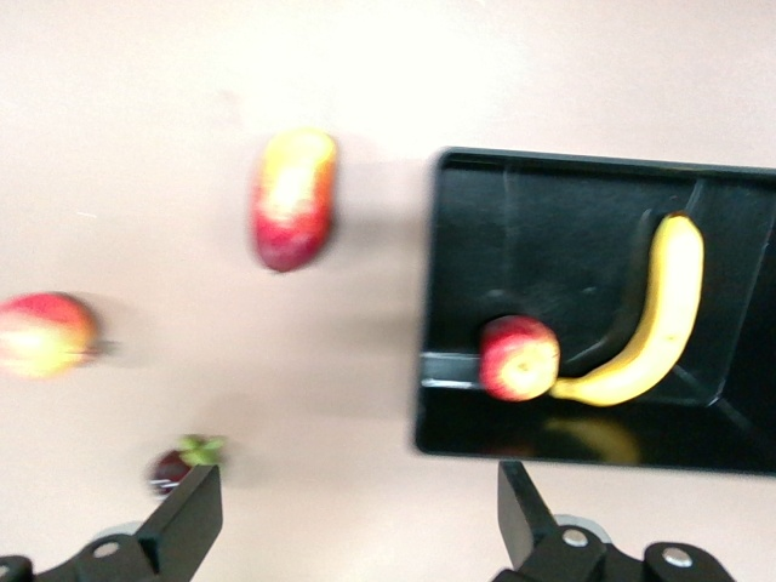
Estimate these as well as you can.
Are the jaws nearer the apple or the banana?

the apple

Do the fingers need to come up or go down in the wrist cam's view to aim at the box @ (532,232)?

up

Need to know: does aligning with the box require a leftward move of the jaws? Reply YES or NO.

NO

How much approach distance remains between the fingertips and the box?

26.5 centimeters

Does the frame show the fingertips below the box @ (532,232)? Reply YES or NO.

YES

